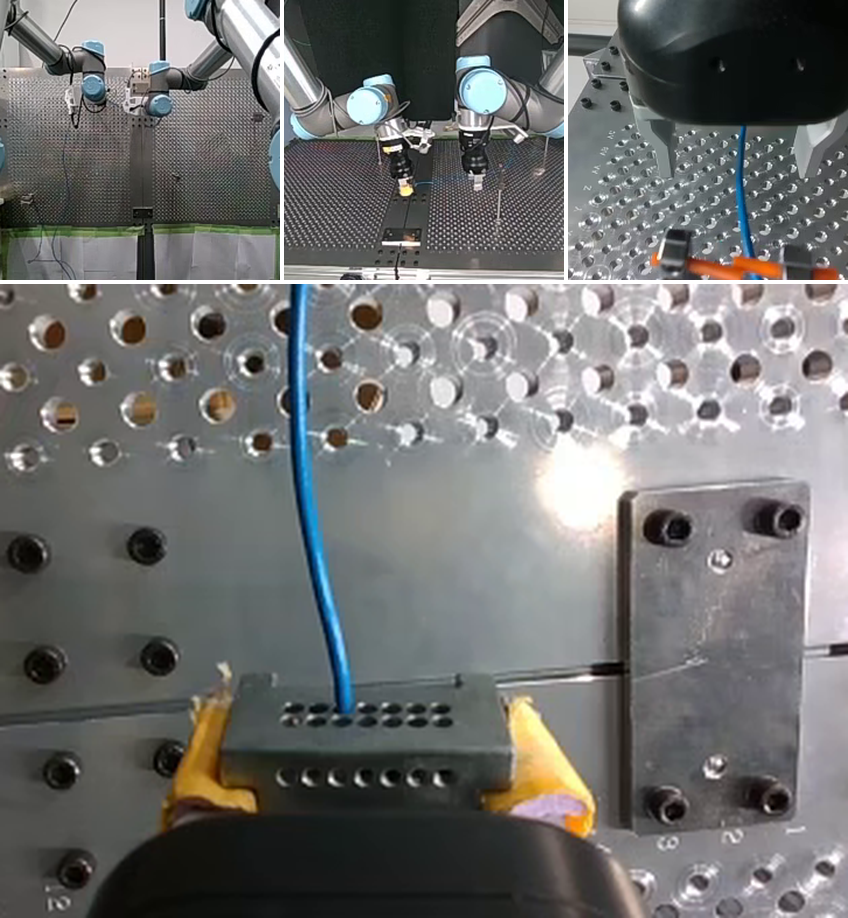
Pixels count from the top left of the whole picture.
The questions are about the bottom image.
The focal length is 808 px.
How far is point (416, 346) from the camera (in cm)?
21.0
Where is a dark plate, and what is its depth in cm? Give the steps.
Pixel: (714, 658)
Endpoints: (714, 484), (714, 827)
Span in pixels = 827 − 484 = 343 px
Physical span ≈ 10.0 cm
Depth = focal length × physical span ÷ span in pixels = 808 × 10.0 ÷ 343 = 23.6 cm
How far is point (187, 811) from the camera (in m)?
0.11
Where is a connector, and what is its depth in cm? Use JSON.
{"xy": [364, 739], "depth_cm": 11.1}
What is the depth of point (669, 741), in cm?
23.3
